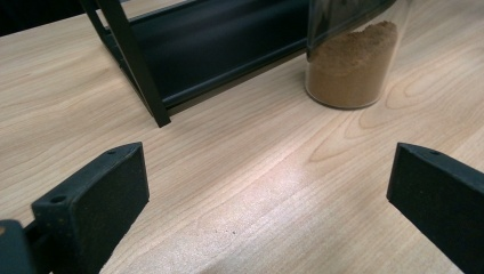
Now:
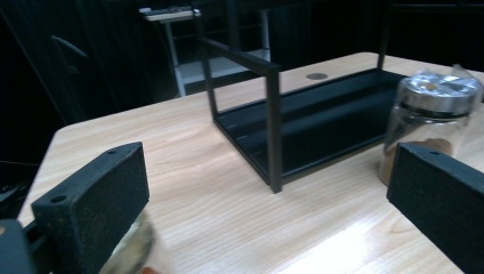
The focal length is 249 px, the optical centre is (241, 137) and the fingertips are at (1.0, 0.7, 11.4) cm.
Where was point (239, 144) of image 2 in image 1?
[125, 68]
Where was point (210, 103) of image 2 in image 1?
[91, 18]
